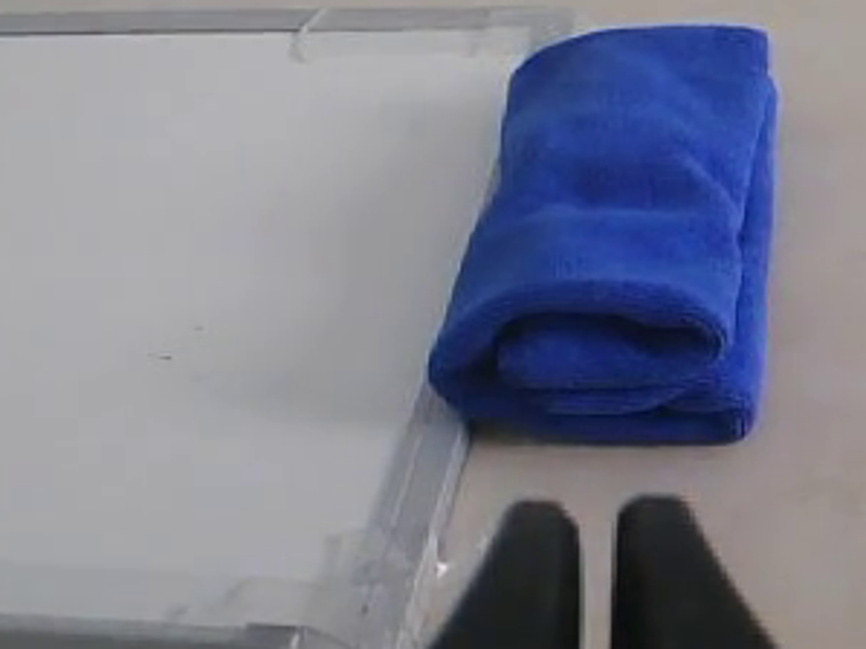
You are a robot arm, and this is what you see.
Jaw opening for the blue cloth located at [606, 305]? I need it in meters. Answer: approximately 0.079 m
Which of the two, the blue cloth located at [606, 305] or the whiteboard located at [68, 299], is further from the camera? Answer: the whiteboard
